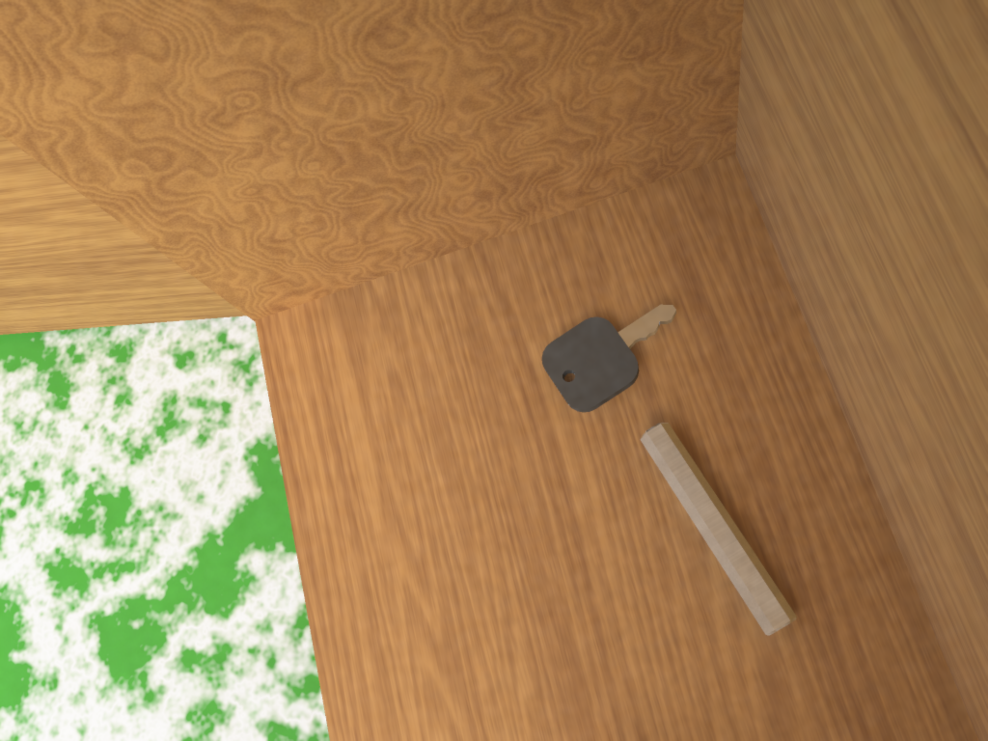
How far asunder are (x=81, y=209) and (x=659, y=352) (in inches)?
6.83

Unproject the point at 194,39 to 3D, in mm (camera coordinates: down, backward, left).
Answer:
(-70, -192, 64)

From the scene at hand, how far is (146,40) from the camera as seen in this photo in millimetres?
189

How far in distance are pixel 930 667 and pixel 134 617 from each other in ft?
0.82

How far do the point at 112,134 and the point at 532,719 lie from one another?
7.47 inches

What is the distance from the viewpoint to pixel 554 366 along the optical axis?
0.929 ft

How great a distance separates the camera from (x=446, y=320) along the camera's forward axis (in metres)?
0.30

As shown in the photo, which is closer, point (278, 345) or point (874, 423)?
point (874, 423)

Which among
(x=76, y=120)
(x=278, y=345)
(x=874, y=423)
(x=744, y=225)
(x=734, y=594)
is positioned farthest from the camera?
(x=278, y=345)

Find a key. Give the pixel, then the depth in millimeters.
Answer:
(599, 358), 281 millimeters

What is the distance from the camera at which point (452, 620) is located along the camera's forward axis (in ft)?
0.89

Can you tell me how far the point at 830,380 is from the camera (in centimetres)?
26.6

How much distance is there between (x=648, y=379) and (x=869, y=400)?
6.9 centimetres

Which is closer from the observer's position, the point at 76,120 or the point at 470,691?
the point at 76,120

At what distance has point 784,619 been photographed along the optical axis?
0.24 metres

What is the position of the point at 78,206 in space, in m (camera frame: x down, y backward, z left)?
(-0.045, -0.252, 0.115)

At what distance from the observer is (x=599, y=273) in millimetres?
293

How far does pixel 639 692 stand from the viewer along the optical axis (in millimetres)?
253
